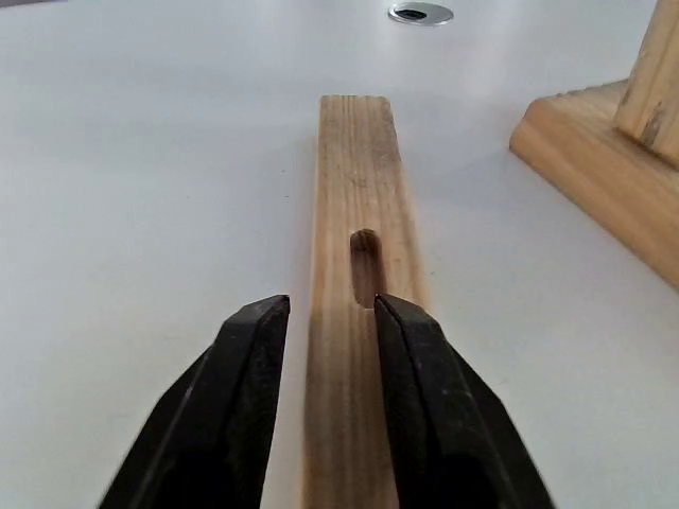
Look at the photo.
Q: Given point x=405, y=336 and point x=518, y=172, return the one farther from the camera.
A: point x=518, y=172
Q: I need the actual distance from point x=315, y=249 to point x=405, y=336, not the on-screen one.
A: about 5.7 centimeters
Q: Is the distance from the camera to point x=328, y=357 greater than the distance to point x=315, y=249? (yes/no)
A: no
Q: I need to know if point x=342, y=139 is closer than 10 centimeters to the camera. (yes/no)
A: no
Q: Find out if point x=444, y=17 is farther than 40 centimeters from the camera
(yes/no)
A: no
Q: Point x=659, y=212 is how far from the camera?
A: about 13.3 centimeters
